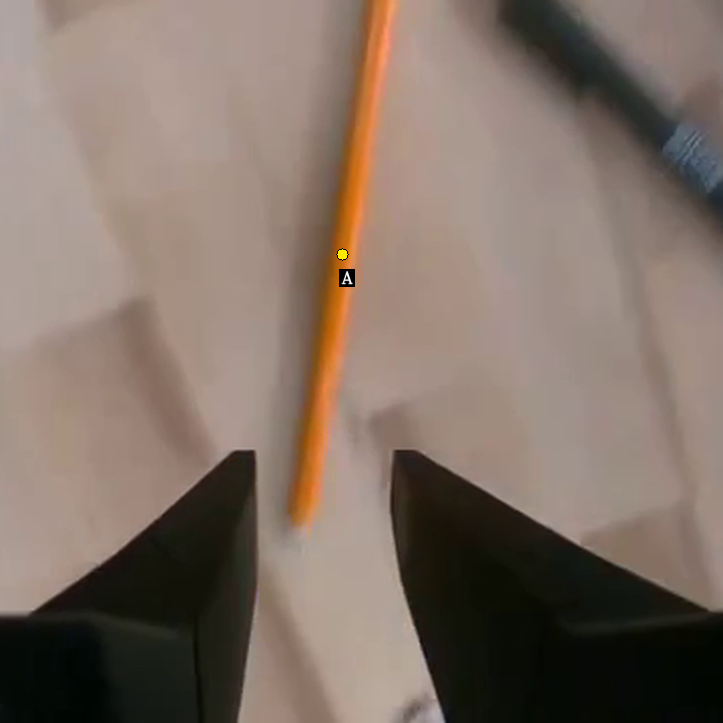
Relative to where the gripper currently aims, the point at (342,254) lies 0.7 centimetres right and 2.2 centimetres up.
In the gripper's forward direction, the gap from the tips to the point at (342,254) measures 7.3 centimetres.
